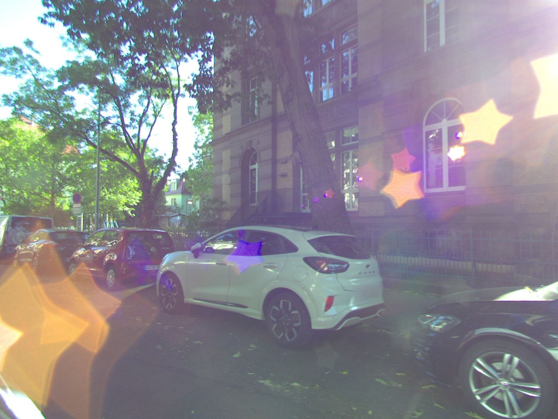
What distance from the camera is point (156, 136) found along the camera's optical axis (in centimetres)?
2130

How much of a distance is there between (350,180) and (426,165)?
129 inches

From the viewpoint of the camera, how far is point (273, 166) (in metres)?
17.9

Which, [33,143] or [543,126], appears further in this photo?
[33,143]

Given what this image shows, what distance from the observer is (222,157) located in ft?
72.9

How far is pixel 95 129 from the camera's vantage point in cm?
1752

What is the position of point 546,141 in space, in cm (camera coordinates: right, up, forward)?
(699, 173, 909)

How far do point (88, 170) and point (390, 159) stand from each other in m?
19.5

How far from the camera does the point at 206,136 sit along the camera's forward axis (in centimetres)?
3259

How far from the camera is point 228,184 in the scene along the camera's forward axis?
849 inches

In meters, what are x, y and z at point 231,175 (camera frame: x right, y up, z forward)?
(-2.76, 1.94, 20.75)

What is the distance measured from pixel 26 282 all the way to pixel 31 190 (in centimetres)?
2164

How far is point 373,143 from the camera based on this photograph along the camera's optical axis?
1331cm

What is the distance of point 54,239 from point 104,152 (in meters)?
8.95

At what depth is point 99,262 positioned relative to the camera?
338 inches

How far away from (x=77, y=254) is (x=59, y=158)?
2159 centimetres

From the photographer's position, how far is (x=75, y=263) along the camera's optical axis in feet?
31.4

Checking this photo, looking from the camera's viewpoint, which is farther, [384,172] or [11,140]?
[11,140]

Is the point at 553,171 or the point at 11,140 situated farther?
the point at 11,140

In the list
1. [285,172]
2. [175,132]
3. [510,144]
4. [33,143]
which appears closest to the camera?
[510,144]

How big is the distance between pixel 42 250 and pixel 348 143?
1157 cm

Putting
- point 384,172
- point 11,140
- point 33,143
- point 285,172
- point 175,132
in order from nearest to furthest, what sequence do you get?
point 384,172, point 285,172, point 175,132, point 33,143, point 11,140

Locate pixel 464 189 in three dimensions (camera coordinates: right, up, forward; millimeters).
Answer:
(5805, 623, 10941)
